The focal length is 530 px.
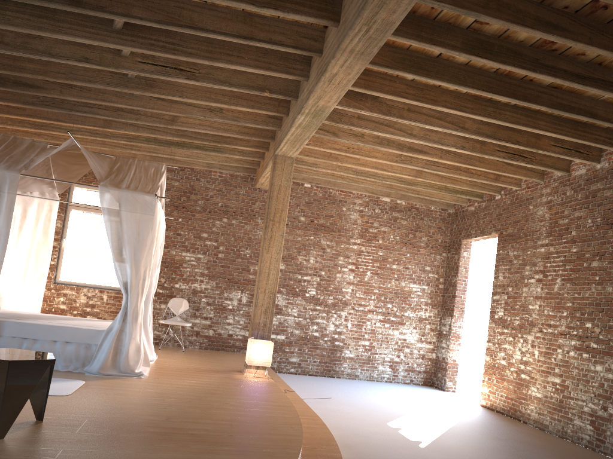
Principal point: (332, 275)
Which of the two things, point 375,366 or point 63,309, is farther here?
point 375,366

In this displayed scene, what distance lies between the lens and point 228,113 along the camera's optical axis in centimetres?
698

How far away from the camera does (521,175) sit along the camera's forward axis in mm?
8095

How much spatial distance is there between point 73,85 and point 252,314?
3.69 metres

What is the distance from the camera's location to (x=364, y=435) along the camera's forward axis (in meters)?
5.82

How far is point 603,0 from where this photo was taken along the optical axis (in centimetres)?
365

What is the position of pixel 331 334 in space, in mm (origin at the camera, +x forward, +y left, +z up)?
(10339, 24, -1175)

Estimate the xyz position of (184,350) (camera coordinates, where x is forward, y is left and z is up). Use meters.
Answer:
(9.23, 2.58, -1.32)

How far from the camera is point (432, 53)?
5121 mm

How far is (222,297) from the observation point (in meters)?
9.82

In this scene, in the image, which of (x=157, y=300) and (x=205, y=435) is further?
(x=157, y=300)

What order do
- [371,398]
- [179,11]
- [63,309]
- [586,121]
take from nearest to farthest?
[179,11]
[586,121]
[371,398]
[63,309]

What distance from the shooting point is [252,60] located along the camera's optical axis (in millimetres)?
5308

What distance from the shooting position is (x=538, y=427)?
24.7ft

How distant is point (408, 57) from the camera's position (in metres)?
5.11

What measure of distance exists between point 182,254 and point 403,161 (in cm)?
434

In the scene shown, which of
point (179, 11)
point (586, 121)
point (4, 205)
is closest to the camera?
point (179, 11)

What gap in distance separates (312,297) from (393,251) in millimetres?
1917

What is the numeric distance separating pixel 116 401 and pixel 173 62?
11.7 ft

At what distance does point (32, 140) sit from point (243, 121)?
2.63 m

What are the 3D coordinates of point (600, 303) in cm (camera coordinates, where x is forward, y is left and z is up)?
(672, -340, -36)

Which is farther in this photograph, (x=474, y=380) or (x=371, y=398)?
(x=474, y=380)

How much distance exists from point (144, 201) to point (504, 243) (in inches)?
231
